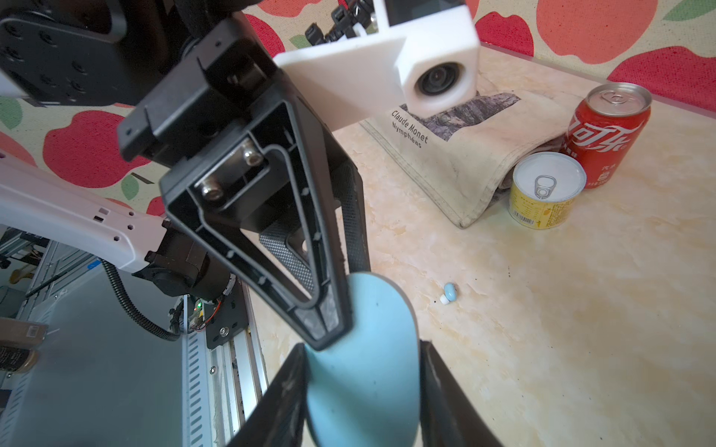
(1) Give me the range from the camera to pixel (644, 289).
(a) 43 centimeters
(b) 69 centimeters
(c) 27 centimeters
(d) 17 centimeters
Solution: c
(2) How far back from the lens is pixel (216, 396)?
(a) 15 centimeters
(b) 23 centimeters
(c) 36 centimeters
Solution: c
(3) If you stretched a string from pixel (410, 75) straight to pixel (547, 180), how long would it be?
(a) 60 centimeters
(b) 29 centimeters
(c) 259 centimeters
(d) 125 centimeters
Solution: b
